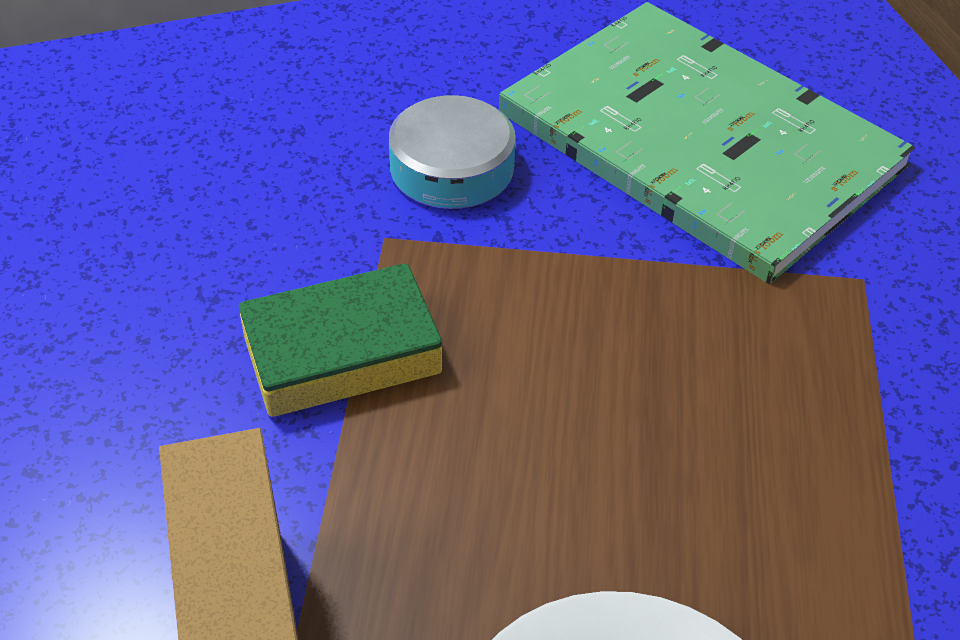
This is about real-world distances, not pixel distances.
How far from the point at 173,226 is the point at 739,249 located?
0.367 meters

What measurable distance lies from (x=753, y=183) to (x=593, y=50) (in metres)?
0.175

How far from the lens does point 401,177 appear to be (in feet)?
2.747

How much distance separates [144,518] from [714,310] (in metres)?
0.361

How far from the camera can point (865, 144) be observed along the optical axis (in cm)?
86.8

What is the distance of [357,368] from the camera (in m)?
0.714

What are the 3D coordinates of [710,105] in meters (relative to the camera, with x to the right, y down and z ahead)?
(0.163, -0.152, 0.893)

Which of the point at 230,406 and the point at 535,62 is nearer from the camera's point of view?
the point at 230,406

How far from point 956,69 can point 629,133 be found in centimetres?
169.5

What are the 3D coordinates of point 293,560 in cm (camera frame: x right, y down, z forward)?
(-9.8, 12.6, 66.0)

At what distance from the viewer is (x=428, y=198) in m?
0.834

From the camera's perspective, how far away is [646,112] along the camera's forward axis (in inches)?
34.91

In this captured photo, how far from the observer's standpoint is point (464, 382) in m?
0.742

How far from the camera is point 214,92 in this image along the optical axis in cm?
92.1

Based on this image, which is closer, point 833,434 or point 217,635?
point 217,635

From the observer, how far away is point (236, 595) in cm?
53.9
